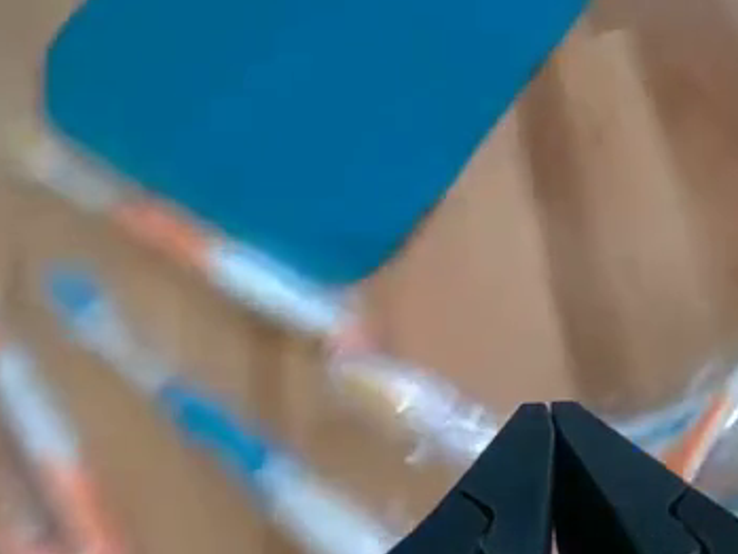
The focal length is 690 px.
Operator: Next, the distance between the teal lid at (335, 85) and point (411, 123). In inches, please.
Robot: 1.4 in
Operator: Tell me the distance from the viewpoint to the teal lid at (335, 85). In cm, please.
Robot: 25.8 cm
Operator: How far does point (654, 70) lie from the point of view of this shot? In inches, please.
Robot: 8.5 in
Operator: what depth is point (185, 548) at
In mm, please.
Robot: 213 mm
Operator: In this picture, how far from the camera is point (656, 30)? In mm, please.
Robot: 220 mm
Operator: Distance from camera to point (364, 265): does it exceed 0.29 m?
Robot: No
